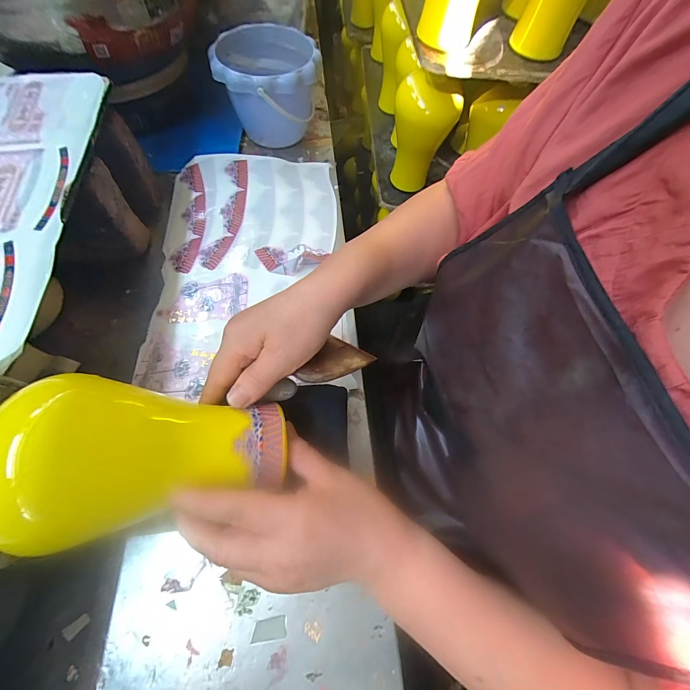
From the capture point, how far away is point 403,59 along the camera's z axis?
56.2cm

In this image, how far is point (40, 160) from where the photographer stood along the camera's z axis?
0.31 metres

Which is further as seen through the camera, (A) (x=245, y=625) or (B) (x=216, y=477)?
(A) (x=245, y=625)

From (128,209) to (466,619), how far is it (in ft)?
1.72

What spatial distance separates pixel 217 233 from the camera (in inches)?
17.75

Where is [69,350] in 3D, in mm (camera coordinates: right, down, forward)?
(-311, 6, 357)

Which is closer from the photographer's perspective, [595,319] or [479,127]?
[595,319]

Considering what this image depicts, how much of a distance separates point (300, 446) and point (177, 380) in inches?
7.81

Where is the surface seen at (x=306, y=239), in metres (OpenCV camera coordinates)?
(-0.055, -0.151, 0.455)

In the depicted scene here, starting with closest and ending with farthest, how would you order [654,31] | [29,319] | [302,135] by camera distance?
[654,31]
[29,319]
[302,135]

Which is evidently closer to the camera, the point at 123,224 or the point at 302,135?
the point at 123,224

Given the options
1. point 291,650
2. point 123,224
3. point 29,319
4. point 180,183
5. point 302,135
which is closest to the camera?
point 29,319

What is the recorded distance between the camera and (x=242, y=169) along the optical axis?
0.49m

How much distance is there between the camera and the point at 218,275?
0.42 meters

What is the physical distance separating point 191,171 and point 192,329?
28.4 centimetres

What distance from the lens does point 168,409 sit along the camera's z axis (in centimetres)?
22.3

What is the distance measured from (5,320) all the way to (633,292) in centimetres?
41.5

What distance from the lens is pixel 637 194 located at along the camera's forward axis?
0.16m

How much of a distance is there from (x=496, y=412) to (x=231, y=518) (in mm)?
182

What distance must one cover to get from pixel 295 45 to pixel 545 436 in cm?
63.4

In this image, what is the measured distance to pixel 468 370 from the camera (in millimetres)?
223

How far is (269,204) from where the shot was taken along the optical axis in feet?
1.57

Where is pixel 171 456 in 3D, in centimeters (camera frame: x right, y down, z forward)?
(-11.3, 7.2, 20.6)
